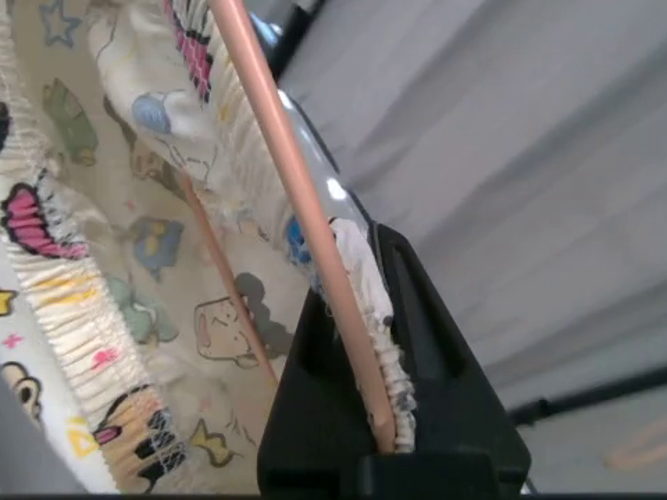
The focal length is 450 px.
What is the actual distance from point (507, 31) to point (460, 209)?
525mm

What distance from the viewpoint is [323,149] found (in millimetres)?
1808

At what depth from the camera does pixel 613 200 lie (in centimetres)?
115.4

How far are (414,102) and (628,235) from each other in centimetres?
74.6

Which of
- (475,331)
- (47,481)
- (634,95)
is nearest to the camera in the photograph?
(47,481)

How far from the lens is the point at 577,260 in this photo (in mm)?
1253

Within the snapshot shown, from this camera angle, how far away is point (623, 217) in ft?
3.765

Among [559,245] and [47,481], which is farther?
[559,245]

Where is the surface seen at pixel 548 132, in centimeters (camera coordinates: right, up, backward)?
(58.3, 32.0, -122.5)

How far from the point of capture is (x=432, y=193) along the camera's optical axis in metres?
1.537

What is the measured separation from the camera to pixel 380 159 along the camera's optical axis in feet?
5.393

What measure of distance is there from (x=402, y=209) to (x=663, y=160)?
79.1 centimetres

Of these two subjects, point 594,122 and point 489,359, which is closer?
point 594,122

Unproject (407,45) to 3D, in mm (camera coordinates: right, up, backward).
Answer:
(239, 664, -1450)

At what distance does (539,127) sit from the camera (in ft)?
4.068

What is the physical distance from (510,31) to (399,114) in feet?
1.395

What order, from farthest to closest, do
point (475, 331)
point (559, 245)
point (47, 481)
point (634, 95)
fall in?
point (475, 331) > point (559, 245) > point (634, 95) > point (47, 481)

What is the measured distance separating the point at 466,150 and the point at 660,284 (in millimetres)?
635

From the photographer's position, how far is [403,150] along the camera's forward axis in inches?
62.21

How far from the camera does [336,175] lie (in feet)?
5.819

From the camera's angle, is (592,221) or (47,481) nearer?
(47,481)

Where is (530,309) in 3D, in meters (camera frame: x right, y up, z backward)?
(0.601, -0.181, -1.383)

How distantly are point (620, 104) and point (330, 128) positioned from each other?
99.3 centimetres
